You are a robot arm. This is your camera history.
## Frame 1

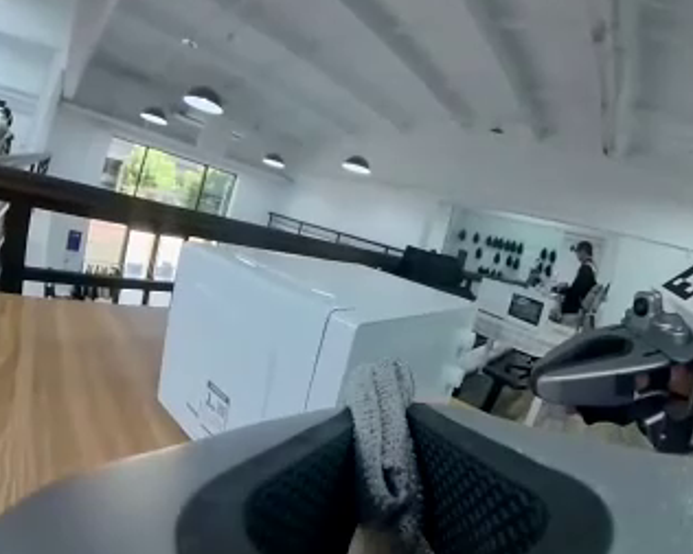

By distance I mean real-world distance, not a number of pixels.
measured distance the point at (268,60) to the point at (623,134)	5.65 m
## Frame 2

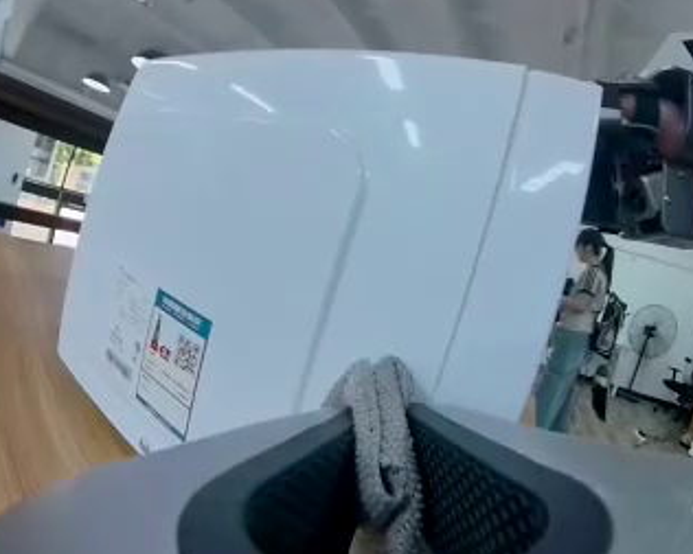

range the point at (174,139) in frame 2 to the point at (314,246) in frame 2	0.12 m
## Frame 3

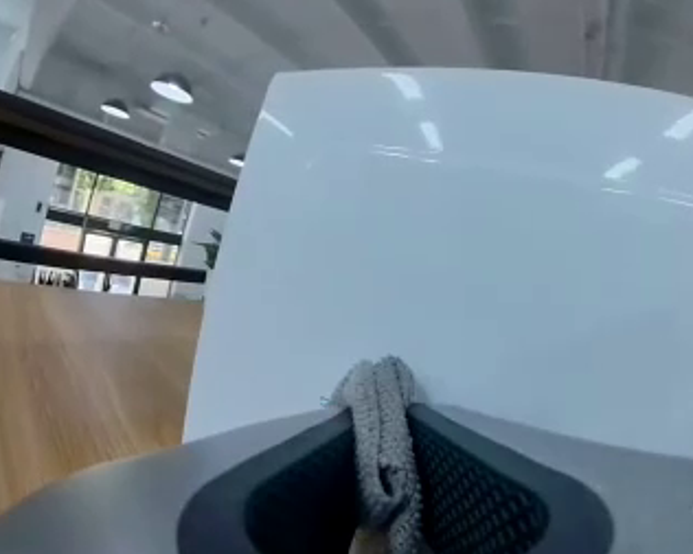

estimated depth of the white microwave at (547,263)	0.09 m
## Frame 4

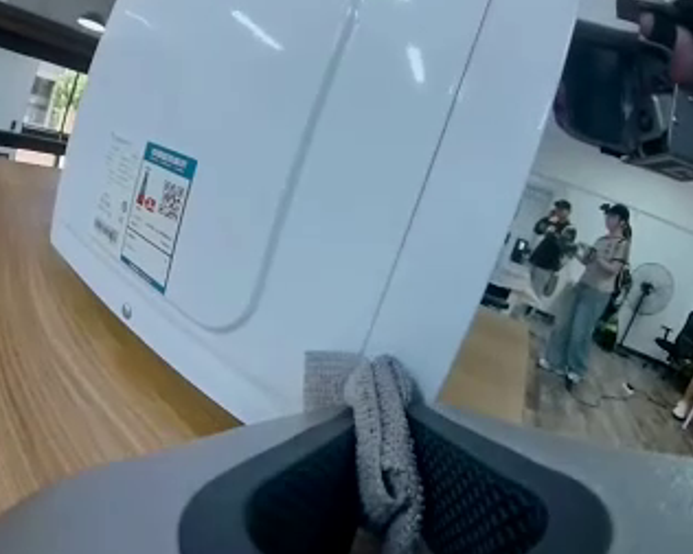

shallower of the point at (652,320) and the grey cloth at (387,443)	the grey cloth at (387,443)
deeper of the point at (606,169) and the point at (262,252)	the point at (606,169)
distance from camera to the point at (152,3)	0.16 m
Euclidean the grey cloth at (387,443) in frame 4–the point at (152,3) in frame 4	0.27 m
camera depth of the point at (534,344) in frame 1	1.96 m
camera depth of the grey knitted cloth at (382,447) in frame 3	0.09 m
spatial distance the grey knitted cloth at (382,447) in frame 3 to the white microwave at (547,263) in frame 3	0.08 m
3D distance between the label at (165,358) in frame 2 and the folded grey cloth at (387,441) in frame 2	0.13 m
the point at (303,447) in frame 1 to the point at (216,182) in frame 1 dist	8.21 m
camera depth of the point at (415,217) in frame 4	0.10 m
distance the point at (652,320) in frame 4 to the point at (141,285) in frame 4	6.27 m
